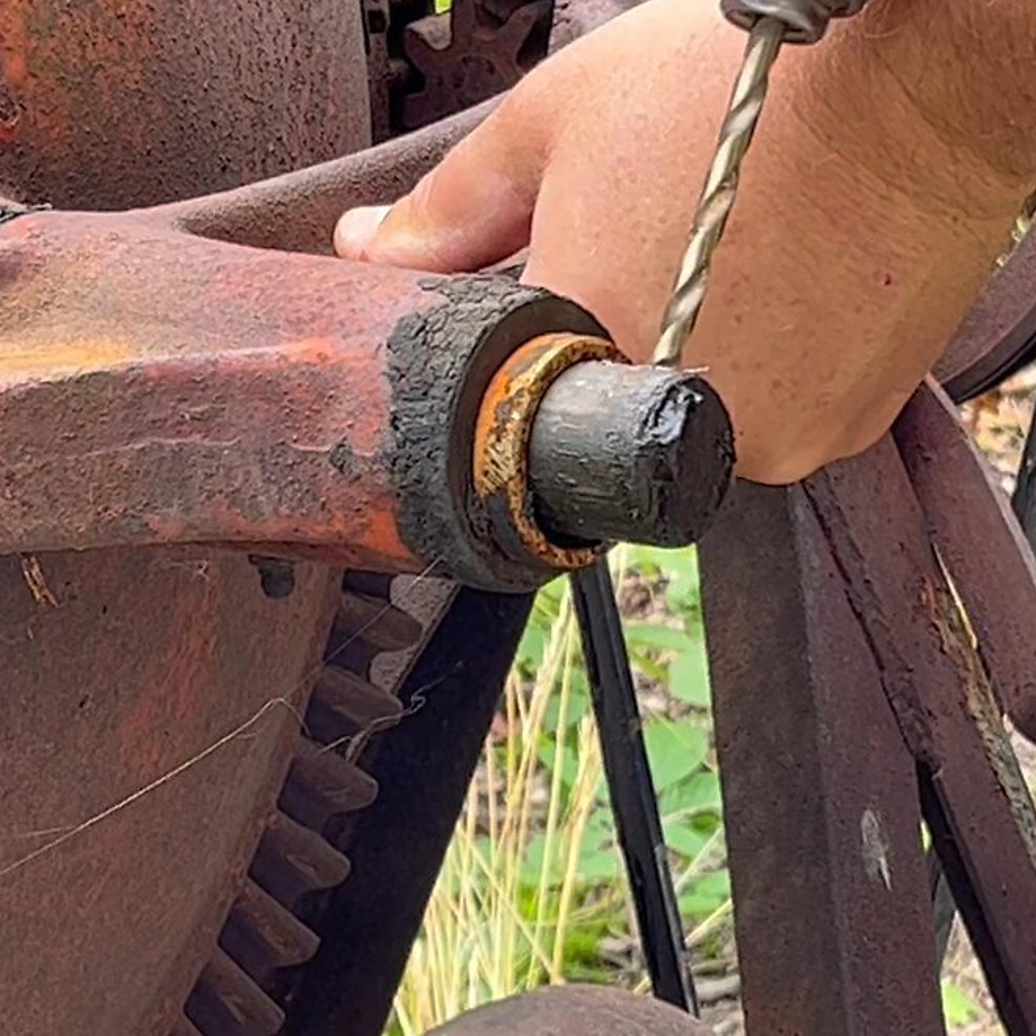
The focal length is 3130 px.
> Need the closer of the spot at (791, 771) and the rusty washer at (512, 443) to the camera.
The rusty washer at (512, 443) is closest.
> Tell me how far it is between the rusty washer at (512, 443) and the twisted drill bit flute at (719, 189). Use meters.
0.071 meters
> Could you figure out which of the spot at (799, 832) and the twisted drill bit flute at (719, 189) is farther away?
The spot at (799, 832) is farther.
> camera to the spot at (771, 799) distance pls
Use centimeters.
Close to 93.9 centimeters.
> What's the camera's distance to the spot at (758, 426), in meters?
The depth is 0.736 meters.
